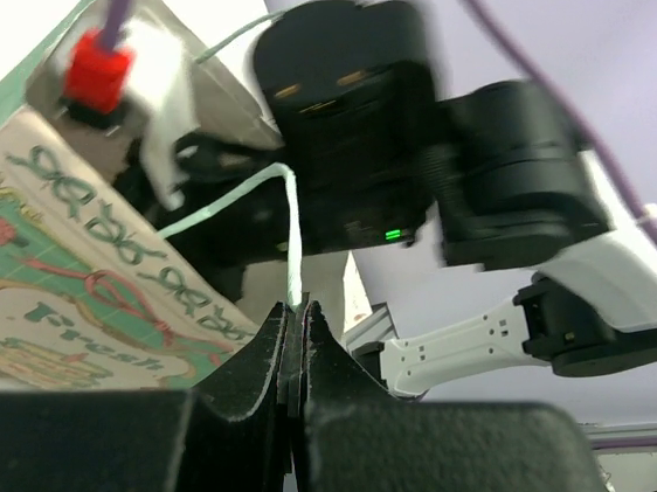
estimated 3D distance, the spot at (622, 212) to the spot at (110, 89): 272 millimetres
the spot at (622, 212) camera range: 264 millimetres
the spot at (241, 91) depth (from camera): 266 millimetres
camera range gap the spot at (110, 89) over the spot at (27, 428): 134 millimetres
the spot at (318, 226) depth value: 224 millimetres
